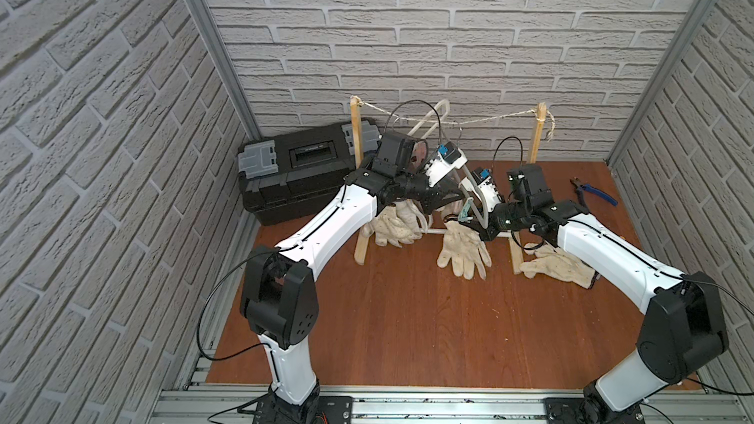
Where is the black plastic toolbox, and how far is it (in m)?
(291, 179), 0.950 m
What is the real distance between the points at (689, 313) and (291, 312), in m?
0.541
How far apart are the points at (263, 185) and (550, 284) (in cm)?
79.3
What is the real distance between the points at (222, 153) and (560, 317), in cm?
99.2
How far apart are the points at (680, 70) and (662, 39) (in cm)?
9.5
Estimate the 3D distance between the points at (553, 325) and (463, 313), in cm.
21.8
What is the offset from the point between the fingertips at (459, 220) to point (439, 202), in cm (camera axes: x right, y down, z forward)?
-5.1, -4.2, -8.5
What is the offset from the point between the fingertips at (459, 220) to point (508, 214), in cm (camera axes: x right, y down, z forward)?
8.6, -2.0, -11.2
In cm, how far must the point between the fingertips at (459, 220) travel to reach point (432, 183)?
15.2
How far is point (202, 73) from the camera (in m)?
0.908
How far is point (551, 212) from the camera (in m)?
0.626
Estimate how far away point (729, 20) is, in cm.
80.3
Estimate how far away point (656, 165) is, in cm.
104.6
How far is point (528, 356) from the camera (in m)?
0.840
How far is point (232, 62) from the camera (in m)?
0.991
